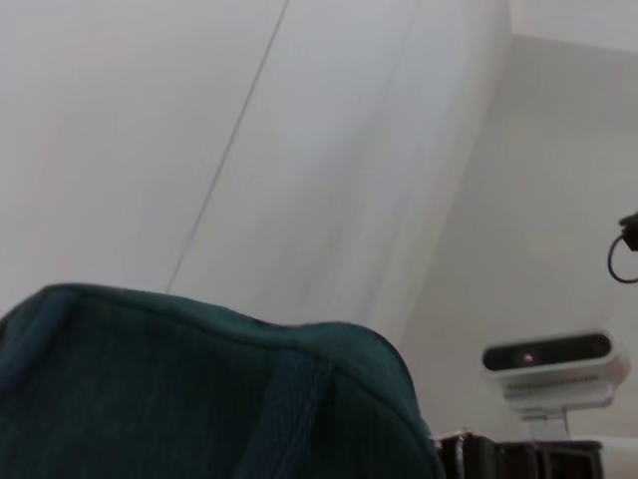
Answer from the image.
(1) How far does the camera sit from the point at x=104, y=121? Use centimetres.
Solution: about 54.5 cm
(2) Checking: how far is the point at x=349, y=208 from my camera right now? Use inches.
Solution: about 42.2 in
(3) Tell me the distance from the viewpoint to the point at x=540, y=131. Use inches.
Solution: about 67.0 in
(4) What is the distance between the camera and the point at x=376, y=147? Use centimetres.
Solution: about 109.8 cm
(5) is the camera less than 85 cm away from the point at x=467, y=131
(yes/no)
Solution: no
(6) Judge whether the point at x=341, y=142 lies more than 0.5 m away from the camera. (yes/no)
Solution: yes
